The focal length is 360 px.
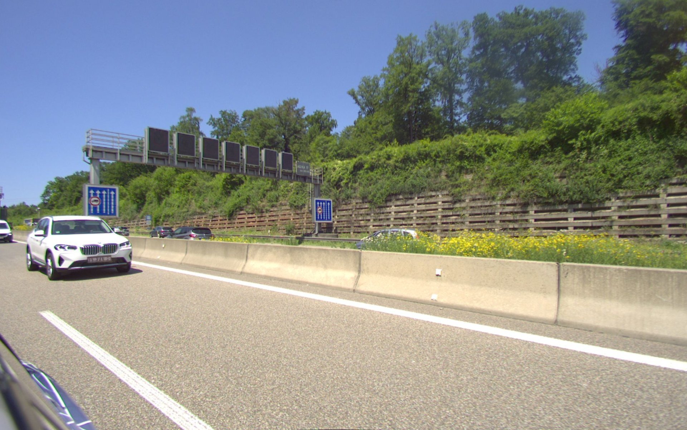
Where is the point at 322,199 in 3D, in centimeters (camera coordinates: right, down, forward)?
(-171, -160, 4048)

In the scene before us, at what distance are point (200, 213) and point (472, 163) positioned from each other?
145 ft

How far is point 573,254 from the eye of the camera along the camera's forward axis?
5292mm

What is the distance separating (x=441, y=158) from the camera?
1246 inches

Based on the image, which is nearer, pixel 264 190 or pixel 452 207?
pixel 452 207

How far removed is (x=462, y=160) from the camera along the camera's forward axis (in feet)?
100

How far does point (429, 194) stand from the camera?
3160 centimetres

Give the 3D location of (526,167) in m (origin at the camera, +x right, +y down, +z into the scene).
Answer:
(14.24, -3.40, 26.98)

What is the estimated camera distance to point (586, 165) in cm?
2425

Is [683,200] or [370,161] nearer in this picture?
[683,200]

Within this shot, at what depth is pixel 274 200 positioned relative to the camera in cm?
4578

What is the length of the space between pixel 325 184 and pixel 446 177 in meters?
14.5

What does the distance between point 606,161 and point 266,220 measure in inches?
1402

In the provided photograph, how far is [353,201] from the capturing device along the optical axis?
37.3m

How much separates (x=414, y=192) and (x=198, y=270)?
24.7 m

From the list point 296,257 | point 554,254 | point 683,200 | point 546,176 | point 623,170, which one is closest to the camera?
point 554,254

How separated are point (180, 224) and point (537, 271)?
64.7 meters

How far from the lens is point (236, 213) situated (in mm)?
51296

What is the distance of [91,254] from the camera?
10.5 m

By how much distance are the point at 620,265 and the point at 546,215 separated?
2355 centimetres

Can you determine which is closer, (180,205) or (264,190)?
(264,190)

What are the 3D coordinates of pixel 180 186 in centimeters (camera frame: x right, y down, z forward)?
(-2894, -488, 6566)

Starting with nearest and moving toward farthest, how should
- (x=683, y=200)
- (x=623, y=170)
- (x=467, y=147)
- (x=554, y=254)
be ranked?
(x=554, y=254)
(x=683, y=200)
(x=623, y=170)
(x=467, y=147)
